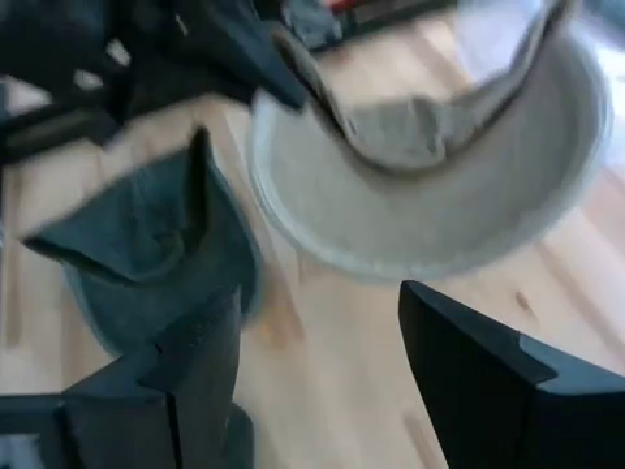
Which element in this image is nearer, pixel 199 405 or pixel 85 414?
pixel 85 414

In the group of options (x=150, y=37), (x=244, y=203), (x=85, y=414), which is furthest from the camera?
(x=244, y=203)

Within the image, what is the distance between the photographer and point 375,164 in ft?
0.681

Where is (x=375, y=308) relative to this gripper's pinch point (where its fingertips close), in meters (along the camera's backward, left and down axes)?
(-0.254, -0.048, 0.044)

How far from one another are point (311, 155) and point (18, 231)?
403 mm

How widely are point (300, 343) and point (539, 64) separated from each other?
25.8 cm

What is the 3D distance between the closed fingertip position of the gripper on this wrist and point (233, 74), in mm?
142

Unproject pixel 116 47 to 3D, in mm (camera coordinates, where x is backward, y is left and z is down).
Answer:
(-199, 95, -90)

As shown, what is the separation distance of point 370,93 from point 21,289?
42.8cm

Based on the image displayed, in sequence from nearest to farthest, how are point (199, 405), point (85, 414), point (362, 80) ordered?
point (85, 414), point (199, 405), point (362, 80)

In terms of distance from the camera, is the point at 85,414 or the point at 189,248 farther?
the point at 189,248

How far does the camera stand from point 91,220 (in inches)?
16.35

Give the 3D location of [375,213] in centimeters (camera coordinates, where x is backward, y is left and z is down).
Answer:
(-19.6, -2.8, -1.0)

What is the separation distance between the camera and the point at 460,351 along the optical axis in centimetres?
7.9

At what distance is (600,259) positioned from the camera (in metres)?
0.365

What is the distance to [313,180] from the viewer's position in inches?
8.04

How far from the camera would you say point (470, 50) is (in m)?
0.510

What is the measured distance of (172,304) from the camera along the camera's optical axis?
1.205ft

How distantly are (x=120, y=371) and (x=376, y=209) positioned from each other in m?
0.151

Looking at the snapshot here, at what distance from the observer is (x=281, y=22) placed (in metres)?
0.496

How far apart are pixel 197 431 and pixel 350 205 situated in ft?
0.471

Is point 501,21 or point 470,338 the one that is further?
point 501,21

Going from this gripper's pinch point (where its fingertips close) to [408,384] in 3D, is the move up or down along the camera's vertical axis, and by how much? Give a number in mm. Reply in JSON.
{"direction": "down", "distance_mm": 97}

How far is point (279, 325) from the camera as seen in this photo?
1.199 ft

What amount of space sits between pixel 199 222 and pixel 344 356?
178mm

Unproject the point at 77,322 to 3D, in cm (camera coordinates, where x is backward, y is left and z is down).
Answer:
(-38.6, 22.1, 8.3)

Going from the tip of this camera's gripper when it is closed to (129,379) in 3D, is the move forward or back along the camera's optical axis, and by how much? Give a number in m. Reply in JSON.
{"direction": "back", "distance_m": 0.051}
